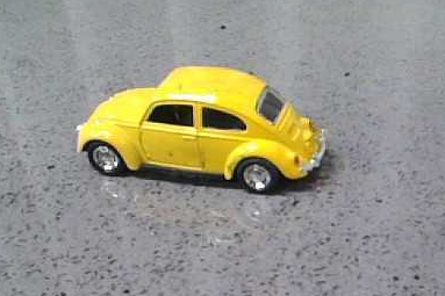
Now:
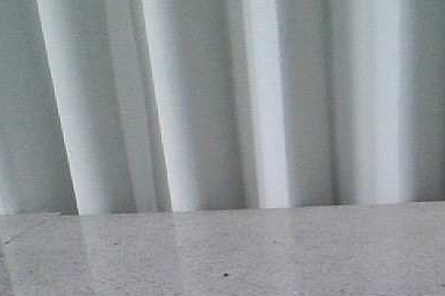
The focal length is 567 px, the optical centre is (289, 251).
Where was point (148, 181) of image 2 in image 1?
out of view
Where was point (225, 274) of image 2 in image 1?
[223, 27]
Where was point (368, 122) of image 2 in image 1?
out of view
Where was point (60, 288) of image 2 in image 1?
[32, 27]
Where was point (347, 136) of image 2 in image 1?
out of view
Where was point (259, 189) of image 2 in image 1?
out of view
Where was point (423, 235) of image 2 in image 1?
out of view
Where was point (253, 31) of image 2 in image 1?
out of view
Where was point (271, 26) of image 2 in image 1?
out of view
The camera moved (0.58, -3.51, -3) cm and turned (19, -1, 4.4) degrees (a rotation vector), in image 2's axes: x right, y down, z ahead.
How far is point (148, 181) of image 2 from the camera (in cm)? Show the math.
Match in image 1: out of view, so can't triangulate
Estimated depth ≈ 72.5 cm
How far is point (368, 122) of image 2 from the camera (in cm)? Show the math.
Match in image 1: out of view, so can't triangulate
Estimated depth ≈ 66.4 cm
